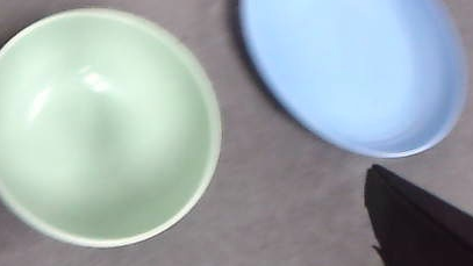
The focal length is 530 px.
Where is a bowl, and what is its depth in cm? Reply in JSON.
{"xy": [97, 127], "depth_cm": 34.3}
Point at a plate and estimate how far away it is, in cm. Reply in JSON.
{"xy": [352, 43], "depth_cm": 44.2}
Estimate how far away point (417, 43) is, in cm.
45.9
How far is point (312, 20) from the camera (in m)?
0.438
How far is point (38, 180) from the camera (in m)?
0.304
